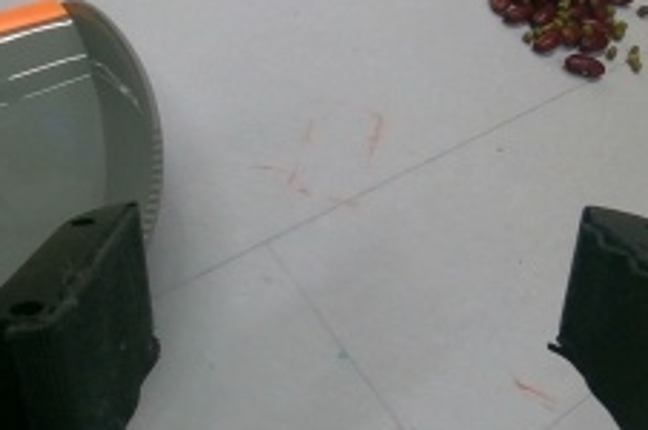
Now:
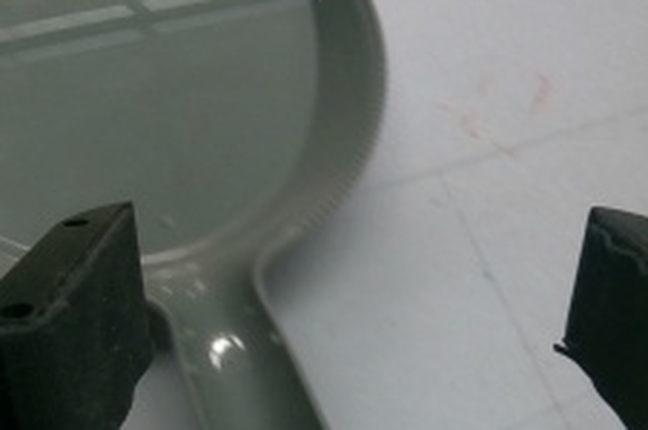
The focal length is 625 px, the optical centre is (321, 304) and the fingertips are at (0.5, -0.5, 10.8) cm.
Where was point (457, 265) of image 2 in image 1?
[304, 350]
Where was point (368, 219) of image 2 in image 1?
[188, 317]
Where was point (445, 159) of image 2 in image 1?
[274, 226]
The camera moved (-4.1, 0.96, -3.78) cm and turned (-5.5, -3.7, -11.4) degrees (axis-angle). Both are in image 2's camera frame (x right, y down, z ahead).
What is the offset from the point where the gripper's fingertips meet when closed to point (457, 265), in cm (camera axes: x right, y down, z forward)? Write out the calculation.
Match in image 1: (304, 350)
Lens distortion: small
Corrected for the turn = (304, 350) rotated by (5.5, 3.7, 11.4) degrees = (341, 290)
Shift in x = 341 - 457 = -116 px
Pixels from centre = 341 - 321 = 20 px
Depth = (focal length * move right - pixels from centre * move ahead) / shift = (625 * (-4.1) - 20 * (-3.78)) / (-116) = (-2562.5 - (-75.6)) / (-116) = -2486.9 / (-116) = 21.4 cm
Right of the camera = (x - centre x) * depth / focal length = (457 - 321) * 21.4 / 625 = 4.7 cm
Down from the camera = (y - centre y) * depth / focal length = (265 - 304) * 21.4 / 625 = -1.3 cm
Offset = (right, down, depth) - fingertips = (4.7, -1.3, 21.4) - (0.5, -0.5, 10.8) = (4.2, -0.8, 10.6) cm
Is that point where the fingertips would close? no
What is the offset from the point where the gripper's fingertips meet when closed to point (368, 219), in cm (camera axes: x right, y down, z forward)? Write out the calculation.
Match in image 1: (188, 317)
Lens distortion: small
Corrected for the turn = (188, 317) rotated by (5.5, 3.7, 11.4) degrees = (235, 235)
Shift in x = 235 - 368 = -133 px
Pixels from centre = 235 - 321 = -86 px
Depth = (focal length * move right - pixels from centre * move ahead) / shift = (625 * (-4.1) - (-86) * (-3.78)) / (-133) = (-2562.5 - 325.08) / (-133) = -2887.58 / (-133) = 21.7 cm
Right of the camera = (x - centre x) * depth / focal length = (368 - 321) * 21.7 / 625 = 1.6 cm
Down from the camera = (y - centre y) * depth / focal length = (219 - 304) * 21.7 / 625 = -3.0 cm
Offset = (right, down, depth) - fingertips = (1.6, -3.0, 21.7) - (0.5, -0.5, 10.8) = (1.1, -2.5, 10.9) cm
Is that point where the fingertips would close? no
